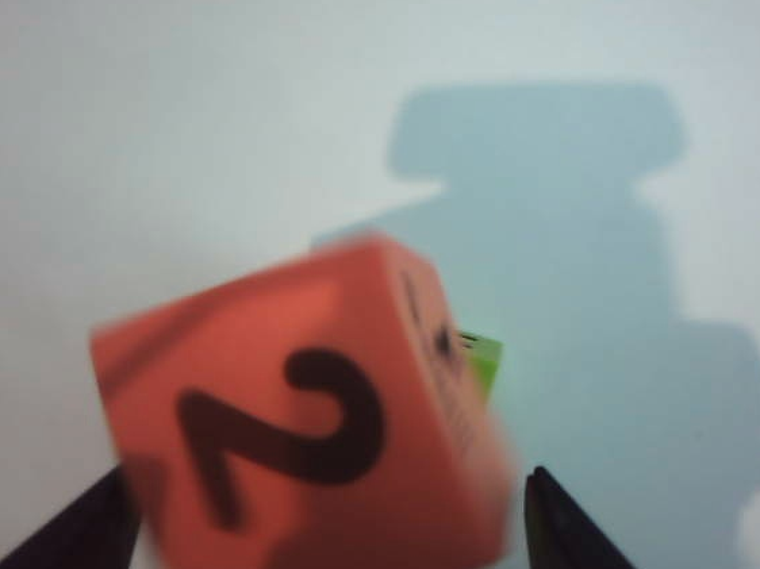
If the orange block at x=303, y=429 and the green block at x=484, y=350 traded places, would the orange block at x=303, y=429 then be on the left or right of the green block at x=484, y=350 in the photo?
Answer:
Right
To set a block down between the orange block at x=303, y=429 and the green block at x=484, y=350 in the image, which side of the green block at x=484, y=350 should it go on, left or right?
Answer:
Left
